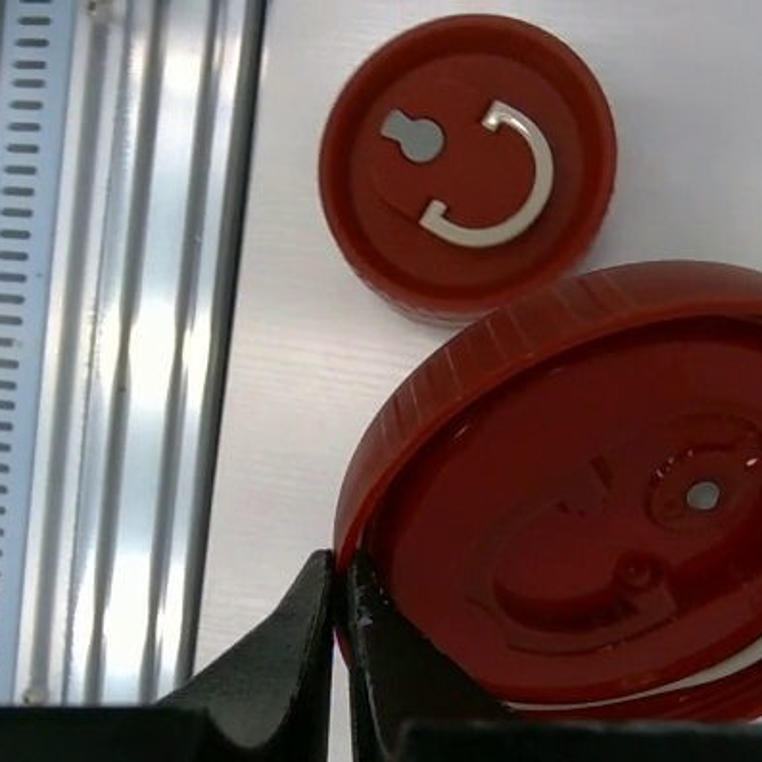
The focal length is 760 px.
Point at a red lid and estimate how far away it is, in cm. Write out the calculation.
Position in the image: (469, 154)
Opposite edges: (333, 230), (601, 96)
Size in the image = √((601 − 333)² + (230 − 96)²) = 300 px
Physical size ≈ 11.2 cm
Distance from the camera = focal length × physical size ÷ size in the image = 760 × 11.2 ÷ 300 = 28.4 cm
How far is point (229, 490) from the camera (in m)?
0.373
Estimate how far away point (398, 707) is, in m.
0.078
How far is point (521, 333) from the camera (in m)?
0.119
